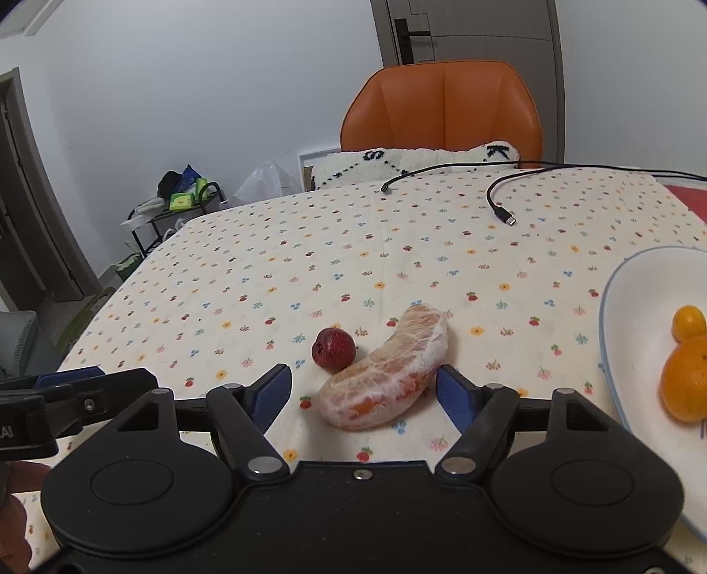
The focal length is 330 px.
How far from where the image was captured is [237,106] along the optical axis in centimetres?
141.8

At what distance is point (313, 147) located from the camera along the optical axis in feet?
5.078

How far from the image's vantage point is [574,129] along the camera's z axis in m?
1.208

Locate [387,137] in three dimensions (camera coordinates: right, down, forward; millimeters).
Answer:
(58, -376, 744)

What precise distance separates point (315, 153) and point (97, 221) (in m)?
1.822

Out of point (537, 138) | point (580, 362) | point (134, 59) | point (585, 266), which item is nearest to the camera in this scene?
point (580, 362)

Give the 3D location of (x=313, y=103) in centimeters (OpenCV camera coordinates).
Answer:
(-24.5, -91.4, 140.9)

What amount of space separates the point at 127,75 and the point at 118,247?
130.1 cm

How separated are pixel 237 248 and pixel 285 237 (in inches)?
2.27

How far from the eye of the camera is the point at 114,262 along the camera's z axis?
2.088m

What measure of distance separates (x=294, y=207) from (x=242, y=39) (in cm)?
146.7

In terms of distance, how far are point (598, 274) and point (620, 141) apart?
1.191m

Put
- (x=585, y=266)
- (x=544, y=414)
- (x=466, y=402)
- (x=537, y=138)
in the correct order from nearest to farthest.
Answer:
(x=544, y=414)
(x=466, y=402)
(x=585, y=266)
(x=537, y=138)

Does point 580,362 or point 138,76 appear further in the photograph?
point 138,76

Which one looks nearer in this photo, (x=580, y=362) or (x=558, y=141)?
(x=580, y=362)

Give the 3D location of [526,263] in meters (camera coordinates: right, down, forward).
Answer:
(0.123, -0.021, 0.227)

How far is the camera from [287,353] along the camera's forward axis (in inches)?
7.96

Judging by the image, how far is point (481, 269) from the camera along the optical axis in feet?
0.760

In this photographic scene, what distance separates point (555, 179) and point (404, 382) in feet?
1.157

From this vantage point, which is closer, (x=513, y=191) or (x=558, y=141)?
(x=513, y=191)

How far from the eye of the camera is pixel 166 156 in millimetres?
1583

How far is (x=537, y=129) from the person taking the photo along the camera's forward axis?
1.779ft

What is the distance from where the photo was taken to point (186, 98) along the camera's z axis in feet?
4.504
